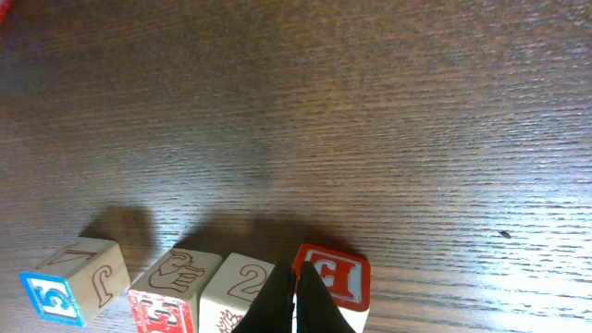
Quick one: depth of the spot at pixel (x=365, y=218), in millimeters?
Close to 120 millimeters.

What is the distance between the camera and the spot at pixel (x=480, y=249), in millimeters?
It's roughly 112 millimeters from the lens.

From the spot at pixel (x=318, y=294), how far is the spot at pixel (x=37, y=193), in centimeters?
roughly 18 centimeters

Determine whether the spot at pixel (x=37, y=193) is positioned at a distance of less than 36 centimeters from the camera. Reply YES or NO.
YES

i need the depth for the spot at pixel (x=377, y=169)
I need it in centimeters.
It's roughly 11 centimeters from the lens.

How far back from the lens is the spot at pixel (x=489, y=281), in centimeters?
Somewhere near 12 centimeters.

